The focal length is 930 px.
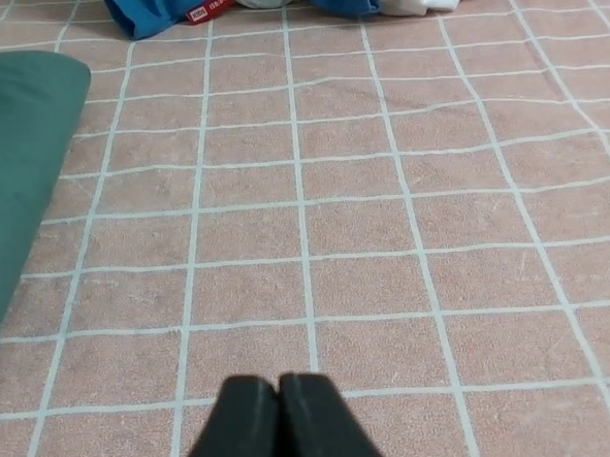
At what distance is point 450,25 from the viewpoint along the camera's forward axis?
1.903 feet

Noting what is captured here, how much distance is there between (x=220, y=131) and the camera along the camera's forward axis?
0.487 meters

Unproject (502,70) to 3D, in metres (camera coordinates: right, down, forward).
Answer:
(0.109, -0.088, 0.526)

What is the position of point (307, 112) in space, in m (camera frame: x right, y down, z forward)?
(0.001, -0.062, 0.499)

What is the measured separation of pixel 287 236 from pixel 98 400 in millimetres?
117

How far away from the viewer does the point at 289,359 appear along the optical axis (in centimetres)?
34.7

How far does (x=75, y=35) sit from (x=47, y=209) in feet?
0.676

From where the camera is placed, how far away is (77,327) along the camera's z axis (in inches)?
14.33

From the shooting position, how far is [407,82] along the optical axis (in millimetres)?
523

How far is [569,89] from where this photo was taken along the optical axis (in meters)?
0.504

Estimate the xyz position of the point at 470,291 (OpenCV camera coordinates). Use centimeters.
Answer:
(6.5, 2.5, 37.4)

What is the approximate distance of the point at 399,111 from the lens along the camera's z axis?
494 mm

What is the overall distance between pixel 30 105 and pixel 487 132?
22.5 centimetres

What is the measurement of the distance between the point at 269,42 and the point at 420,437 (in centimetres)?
32.3

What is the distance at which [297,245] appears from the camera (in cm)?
40.4

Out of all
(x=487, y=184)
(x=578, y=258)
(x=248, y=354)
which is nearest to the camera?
(x=248, y=354)

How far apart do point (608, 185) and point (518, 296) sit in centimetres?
9.2

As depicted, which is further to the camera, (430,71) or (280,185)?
(430,71)

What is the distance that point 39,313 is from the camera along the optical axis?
0.372m

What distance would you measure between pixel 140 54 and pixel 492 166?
23.8 cm

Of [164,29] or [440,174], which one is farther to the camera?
[164,29]

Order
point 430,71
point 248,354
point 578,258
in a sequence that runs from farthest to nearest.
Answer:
point 430,71 → point 578,258 → point 248,354
